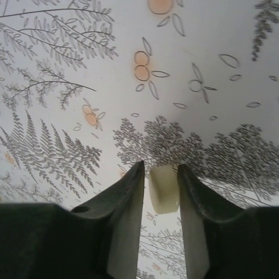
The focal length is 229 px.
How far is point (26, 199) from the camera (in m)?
0.32
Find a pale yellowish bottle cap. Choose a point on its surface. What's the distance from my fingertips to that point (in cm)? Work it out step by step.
Where the fingertips would meet: pixel (161, 168), depth ~ 14.9 cm
Pale yellowish bottle cap: pixel (163, 189), depth ~ 14.9 cm
Ahead = object depth - fingertip depth = 14.9 - 14.9 = 0.0 cm
Right of the fingertips ~ 0.2 cm
Down from the fingertips ~ 1.4 cm
Total distance = sqrt(ahead**2 + right**2 + down**2) = sqrt(0.0**2 + 0.2**2 + 1.4**2) = 1.4 cm
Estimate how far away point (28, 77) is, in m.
0.18
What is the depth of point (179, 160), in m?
0.15
